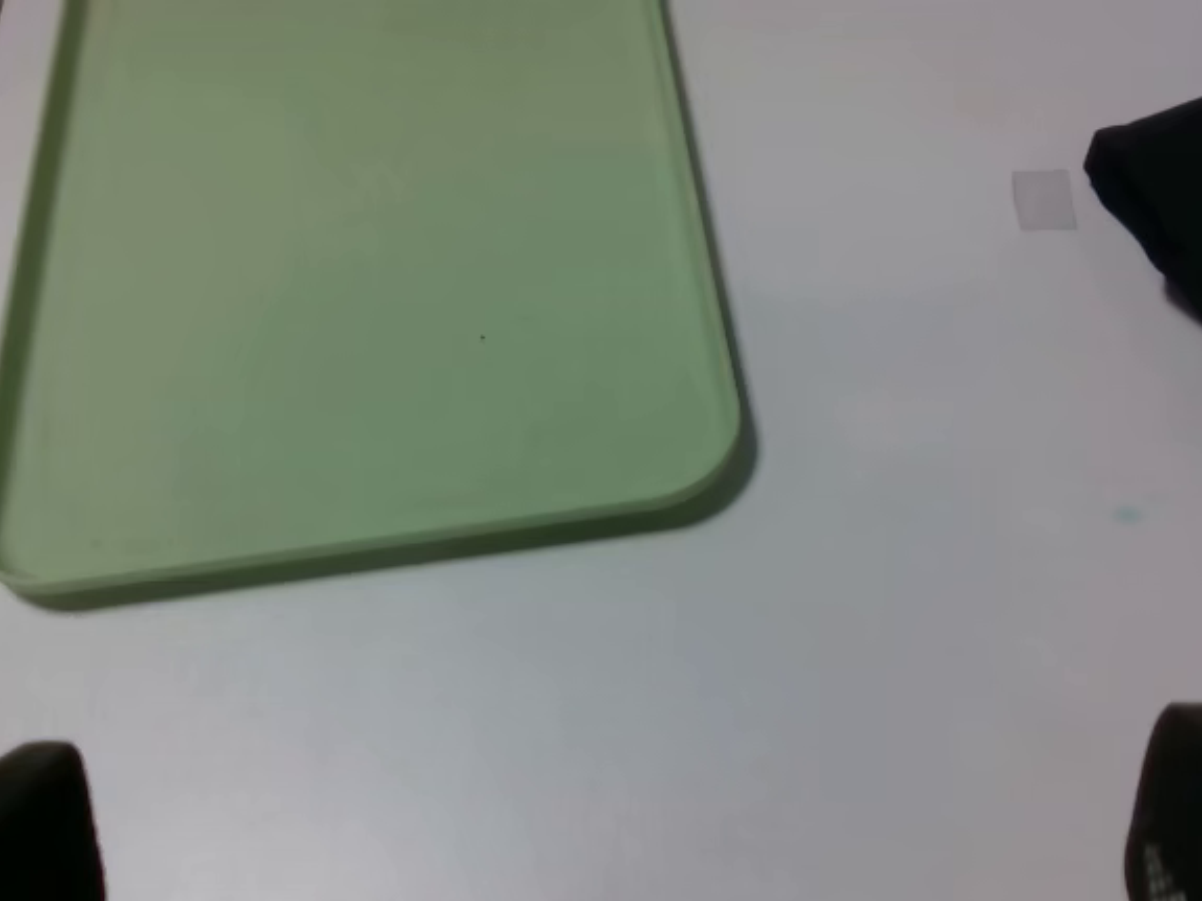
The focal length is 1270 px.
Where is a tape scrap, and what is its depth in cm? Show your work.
Position in the image: (1044, 199)
Edge pixels: (1015, 201), (1073, 197)
Size in the image = √((1073 - 1015)² + (201 - 197)²) = 58 px
Physical size ≈ 2.0 cm
Distance = focal length · physical size / size in the image = 1270 · 2.0 / 58 = 43.8 cm
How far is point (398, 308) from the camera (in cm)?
47.6
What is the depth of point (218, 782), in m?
0.389
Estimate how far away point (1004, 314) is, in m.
0.442
